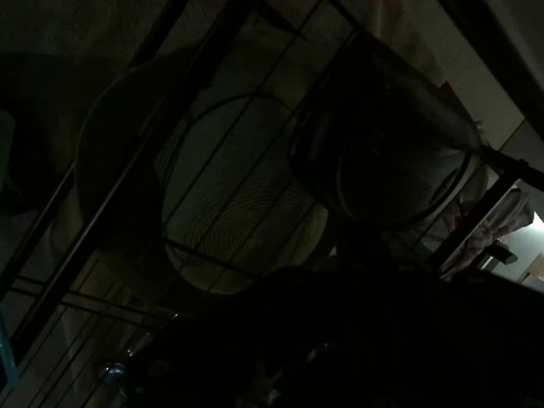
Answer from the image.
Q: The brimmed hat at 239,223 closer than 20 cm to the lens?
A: No.
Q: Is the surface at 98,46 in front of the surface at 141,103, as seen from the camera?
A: No.
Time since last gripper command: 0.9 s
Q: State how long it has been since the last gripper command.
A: It has been 0.9 s since the last gripper command.
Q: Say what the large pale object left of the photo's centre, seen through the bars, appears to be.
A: It appears to be a wide-brimmed hat.
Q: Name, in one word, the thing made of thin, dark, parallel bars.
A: Rack
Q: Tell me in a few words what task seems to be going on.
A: Unclear; perhaps handling hats on a rack.
